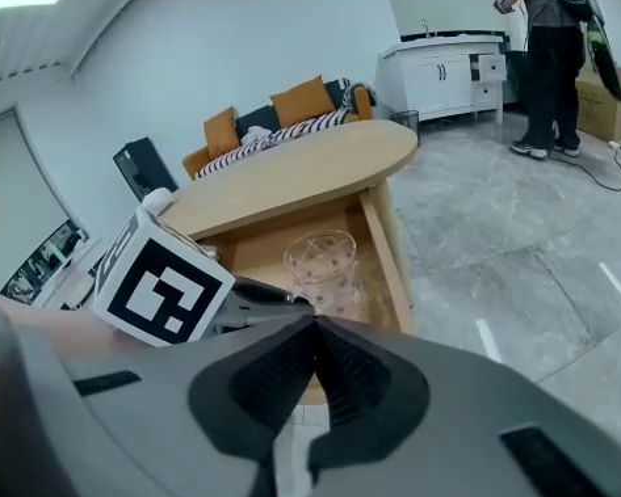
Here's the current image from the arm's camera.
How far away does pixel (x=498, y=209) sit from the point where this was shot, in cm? Around 63.4 centimeters
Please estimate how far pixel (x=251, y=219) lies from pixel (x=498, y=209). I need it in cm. Around 95.6 centimeters
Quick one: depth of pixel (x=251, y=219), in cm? Around 30.0 centimeters
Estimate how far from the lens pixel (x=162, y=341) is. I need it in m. Around 0.103 meters
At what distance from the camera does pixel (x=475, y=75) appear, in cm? Around 94.0 centimeters
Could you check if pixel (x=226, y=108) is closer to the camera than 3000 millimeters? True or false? True
